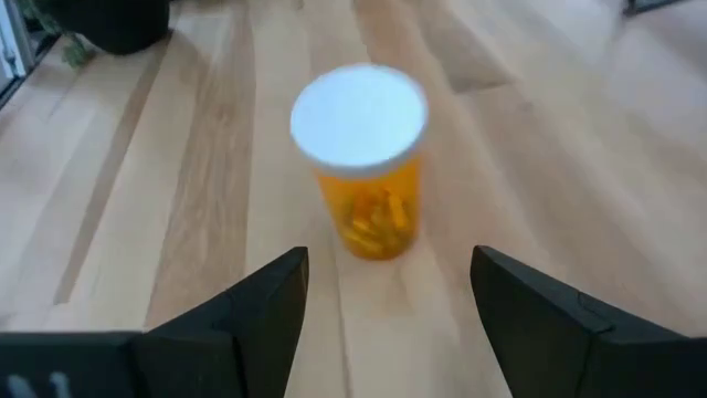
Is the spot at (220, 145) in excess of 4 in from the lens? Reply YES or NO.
YES.

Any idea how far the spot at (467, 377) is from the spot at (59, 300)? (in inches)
~8 in.

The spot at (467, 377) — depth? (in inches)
~5 in.

